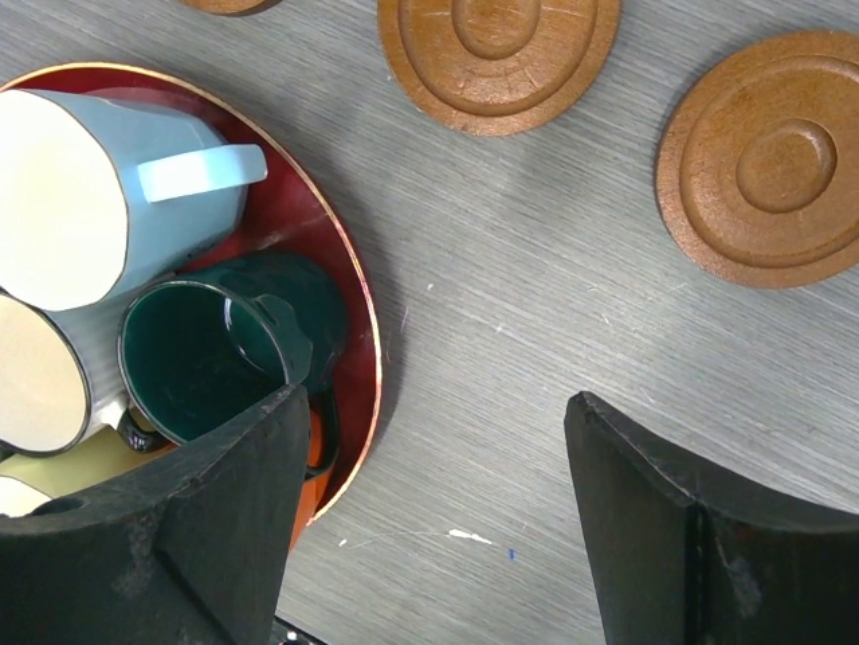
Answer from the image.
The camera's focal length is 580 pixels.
How far would the fingers have to move in a straight line to touch the orange coaster near (495, 61) (cm)?
18.6 centimetres.

What lateral offset separates the dark teal cup near (235, 328) from the gripper's fingertips (cm)?
Left 11.8 centimetres.

How far must you still advance to be level with the red tray near (290, 222) (cm)?
16.7 centimetres.

Lateral offset, tool tip to the red tray near (290, 222) (cm)?
Left 8.3 centimetres.

